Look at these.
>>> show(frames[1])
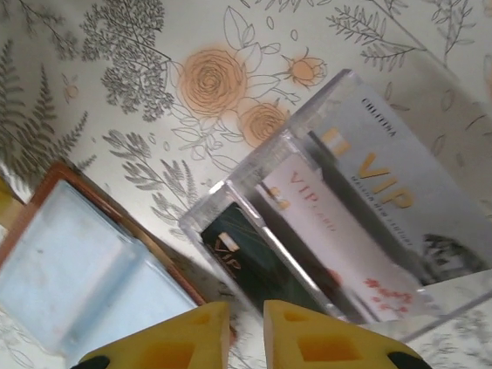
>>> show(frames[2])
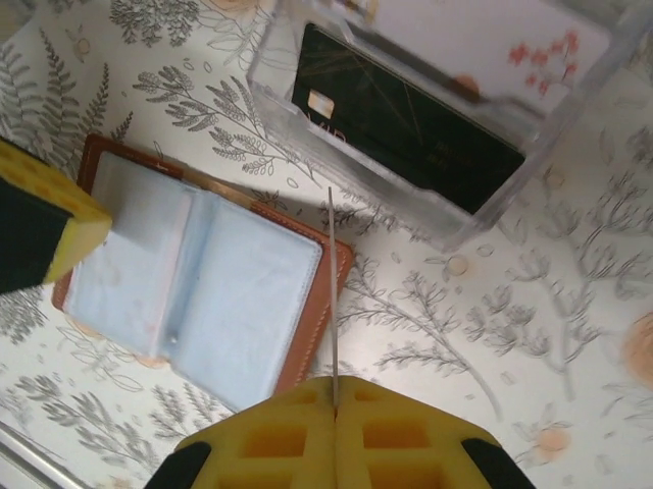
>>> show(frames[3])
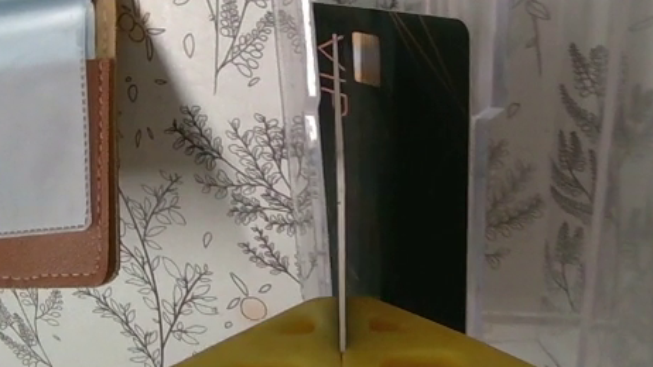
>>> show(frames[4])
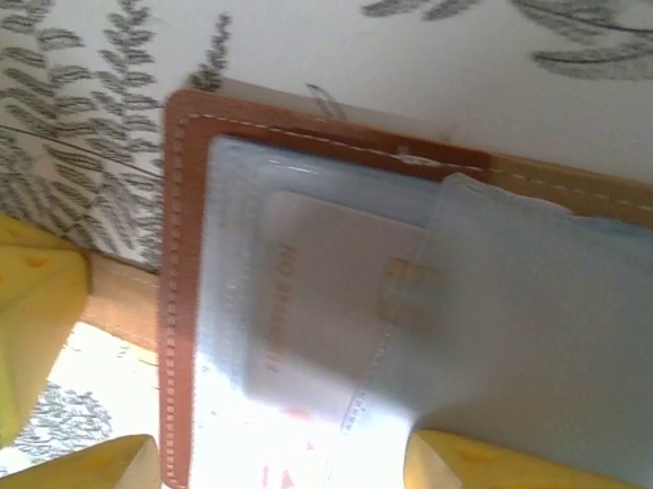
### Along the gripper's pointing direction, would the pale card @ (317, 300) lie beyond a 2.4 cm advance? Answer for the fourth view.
No

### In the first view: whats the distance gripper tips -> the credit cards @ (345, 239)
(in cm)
6.9 cm

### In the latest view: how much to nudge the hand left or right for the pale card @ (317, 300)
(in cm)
Right: 0.6 cm

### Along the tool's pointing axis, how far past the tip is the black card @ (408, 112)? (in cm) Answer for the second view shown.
7.6 cm

